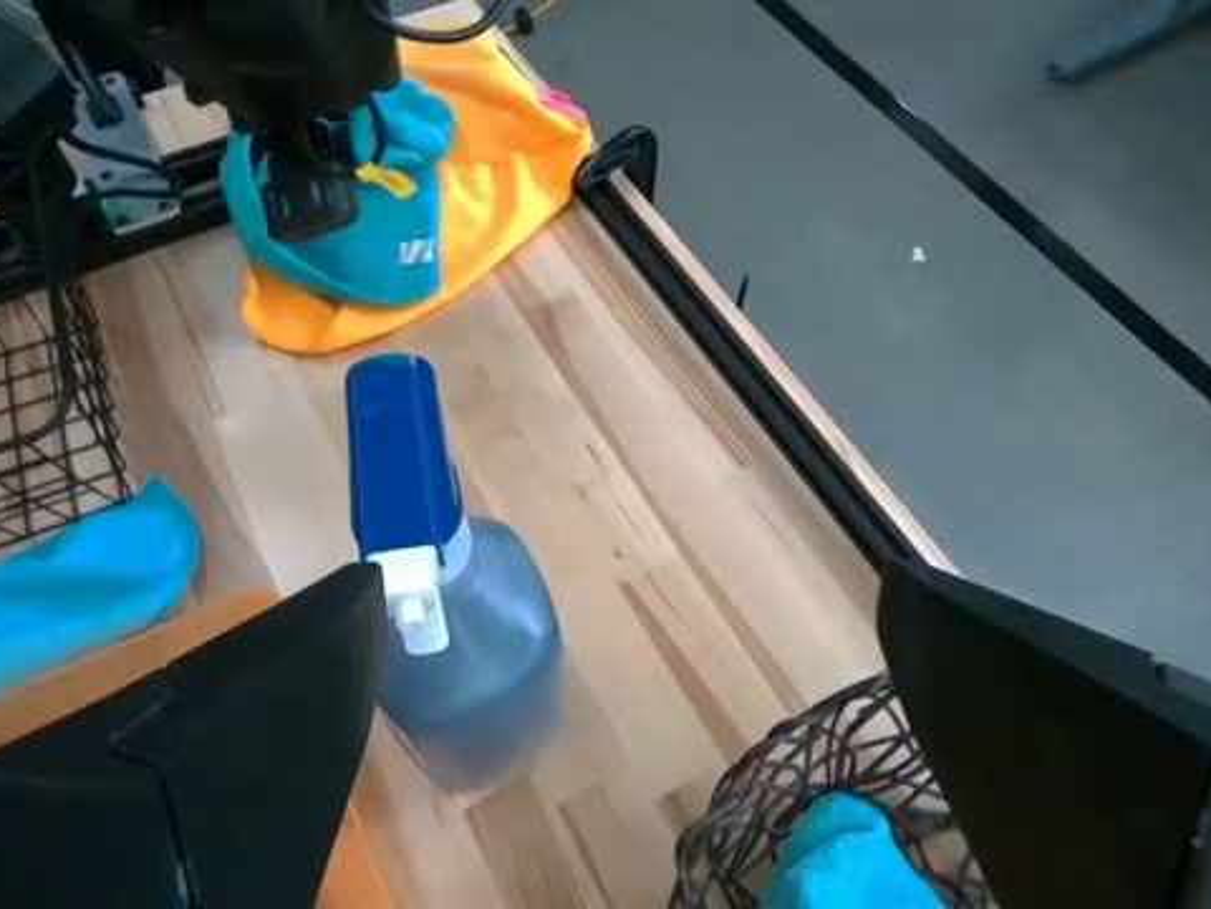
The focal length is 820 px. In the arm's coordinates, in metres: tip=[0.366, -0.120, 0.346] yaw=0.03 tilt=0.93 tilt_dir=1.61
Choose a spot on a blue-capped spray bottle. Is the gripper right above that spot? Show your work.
Blue-capped spray bottle: pixel (437, 607)
Going straight down, the gripper lands at: (592, 877)
Gap right in the image ≈ -0.044 m
Gap up in the image ≈ 0.036 m
Image right, in the arm's axes = (cos(yaw), sin(yaw)) = (cos(0.03), sin(0.03)) = (1.000, 0.030)
Image up, in the arm's axes = (-sin(yaw), cos(yaw)) = (-0.030, 1.000)
Move = gap right · image right + gap up · image up = -0.044 · (1.000, 0.030) + 0.036 · (-0.030, 1.000) = (-0.045, 0.035) m
Goal = tip + move = (0.366, -0.120) + (-0.045, 0.035) = (0.321, -0.085) m
Distance to move = √((-0.045)² + 0.035²) = 0.057 m
Lined up (within 0.02 m)? 0.057 ≥ 0.02, so no
